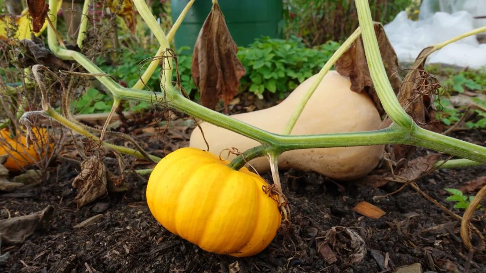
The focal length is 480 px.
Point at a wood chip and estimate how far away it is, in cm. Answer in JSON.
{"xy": [369, 210], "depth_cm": 51.4}
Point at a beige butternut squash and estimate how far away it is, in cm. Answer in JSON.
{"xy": [310, 122], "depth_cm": 57.6}
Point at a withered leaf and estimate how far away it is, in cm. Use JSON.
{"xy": [417, 102], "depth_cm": 47.5}
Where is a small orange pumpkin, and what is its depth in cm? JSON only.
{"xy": [212, 203], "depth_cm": 39.3}
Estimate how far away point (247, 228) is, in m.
0.39
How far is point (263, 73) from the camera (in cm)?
80.3
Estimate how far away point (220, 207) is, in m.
0.39
